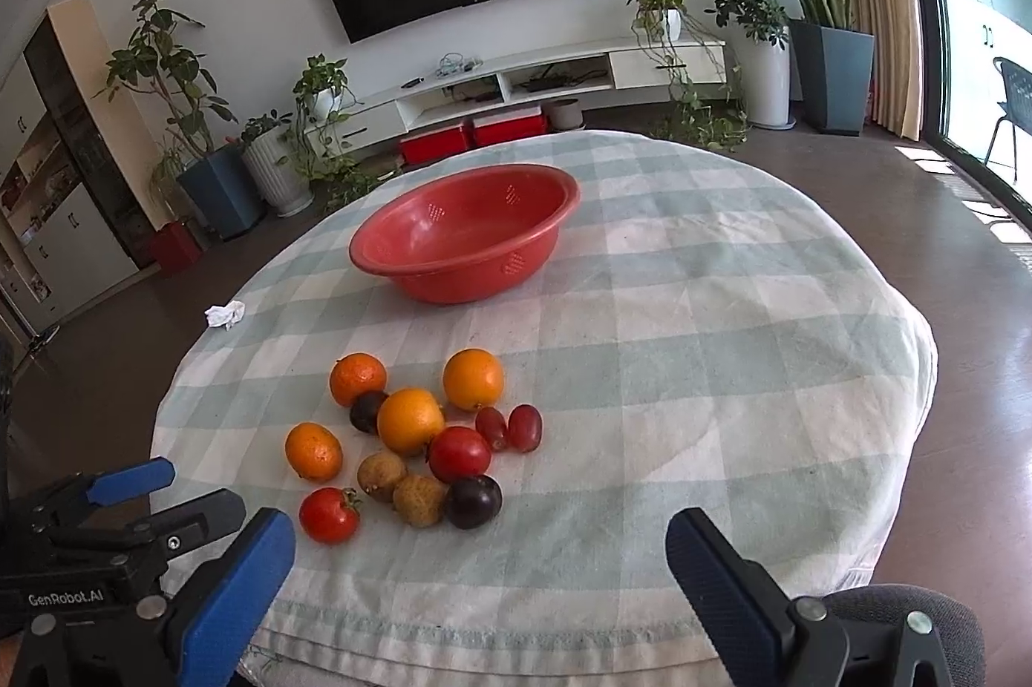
need width of the dark fruit at [474, 498]
Tell me briefly.
Looks like 2.9cm.
What is the distance between the camera and the orange fruit at [312, 451]? Answer in a sentence.
Its depth is about 25.7cm.
